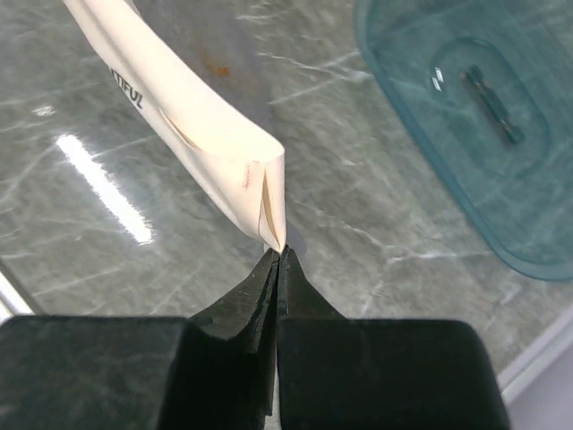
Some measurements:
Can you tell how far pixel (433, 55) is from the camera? 0.416 metres
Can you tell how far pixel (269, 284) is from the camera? 0.103 metres
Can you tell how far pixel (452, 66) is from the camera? 0.416 metres
